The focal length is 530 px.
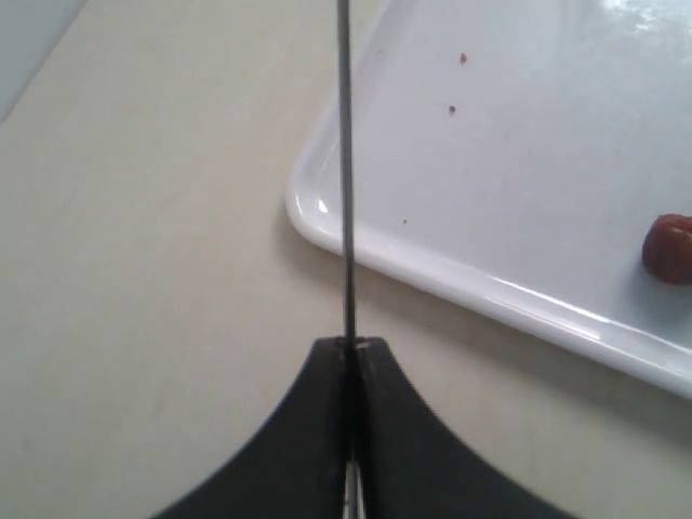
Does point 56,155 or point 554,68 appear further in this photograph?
point 56,155

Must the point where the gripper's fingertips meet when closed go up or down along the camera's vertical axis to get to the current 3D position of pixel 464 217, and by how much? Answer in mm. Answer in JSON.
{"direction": "up", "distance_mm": 40}

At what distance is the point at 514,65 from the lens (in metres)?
0.253

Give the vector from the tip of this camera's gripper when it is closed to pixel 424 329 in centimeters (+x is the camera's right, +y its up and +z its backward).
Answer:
(3.2, -0.7, -10.1)

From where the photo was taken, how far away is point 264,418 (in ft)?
0.745

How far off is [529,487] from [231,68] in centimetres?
25.8

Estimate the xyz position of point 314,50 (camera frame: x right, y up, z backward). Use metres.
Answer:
(-0.017, 0.103, -0.298)

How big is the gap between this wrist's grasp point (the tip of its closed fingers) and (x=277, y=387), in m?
0.120

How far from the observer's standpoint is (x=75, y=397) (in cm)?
25.9

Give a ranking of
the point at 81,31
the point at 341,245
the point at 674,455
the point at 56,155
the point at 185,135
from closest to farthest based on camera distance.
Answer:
the point at 674,455, the point at 341,245, the point at 185,135, the point at 56,155, the point at 81,31

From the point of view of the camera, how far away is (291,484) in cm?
6.5

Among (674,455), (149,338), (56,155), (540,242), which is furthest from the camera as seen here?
(56,155)

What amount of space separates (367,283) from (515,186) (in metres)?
0.077

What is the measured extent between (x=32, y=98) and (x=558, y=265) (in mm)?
338

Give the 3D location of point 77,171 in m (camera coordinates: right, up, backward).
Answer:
(-0.157, 0.038, -0.317)

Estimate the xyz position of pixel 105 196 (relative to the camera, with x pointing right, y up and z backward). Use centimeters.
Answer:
(-13.5, 2.2, -30.2)

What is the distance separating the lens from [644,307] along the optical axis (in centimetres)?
19.9

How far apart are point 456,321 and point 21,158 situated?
0.286m

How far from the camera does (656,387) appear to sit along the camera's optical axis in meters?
0.190

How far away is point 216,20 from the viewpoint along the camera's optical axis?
33.0cm

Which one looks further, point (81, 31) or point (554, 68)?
point (81, 31)

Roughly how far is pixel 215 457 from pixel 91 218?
0.503ft

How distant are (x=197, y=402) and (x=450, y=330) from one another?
0.117 m

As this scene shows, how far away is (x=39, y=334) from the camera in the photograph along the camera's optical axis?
0.279m

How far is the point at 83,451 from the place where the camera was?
0.246 m

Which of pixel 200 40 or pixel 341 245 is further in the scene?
pixel 200 40

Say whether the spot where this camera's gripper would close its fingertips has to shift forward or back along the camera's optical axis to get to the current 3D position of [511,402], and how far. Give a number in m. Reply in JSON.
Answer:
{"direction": "forward", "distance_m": 0.081}
